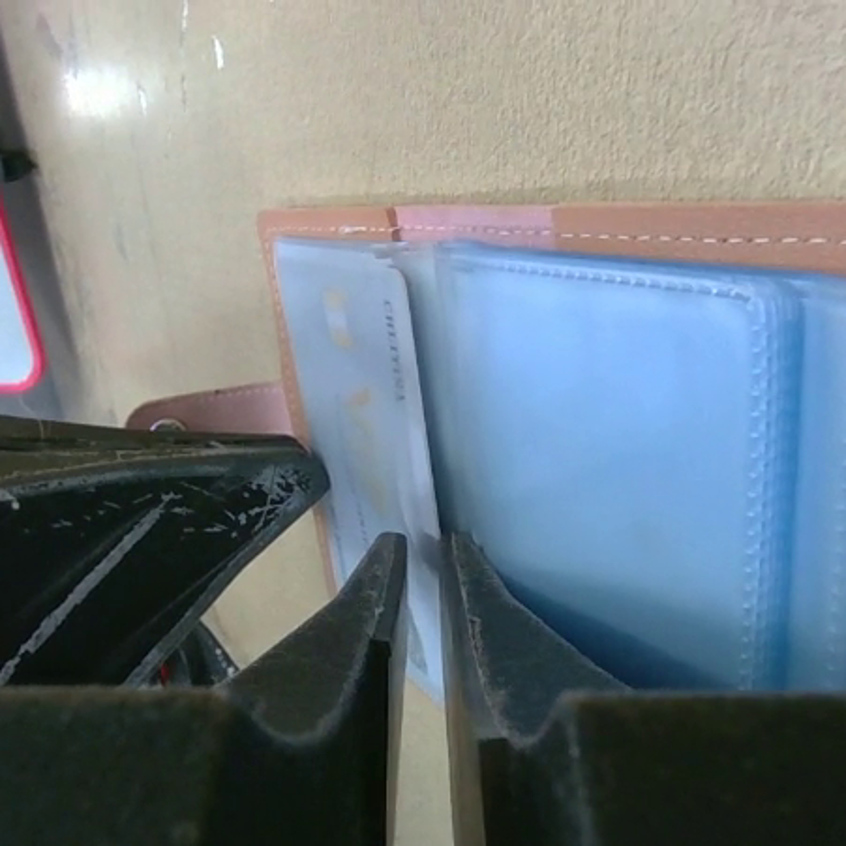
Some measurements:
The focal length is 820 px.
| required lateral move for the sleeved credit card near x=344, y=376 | Left. |
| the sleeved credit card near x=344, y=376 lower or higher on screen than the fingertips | Higher. |
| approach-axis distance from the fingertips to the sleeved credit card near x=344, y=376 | 0.033 metres. |
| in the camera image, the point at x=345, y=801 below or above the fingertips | Below. |
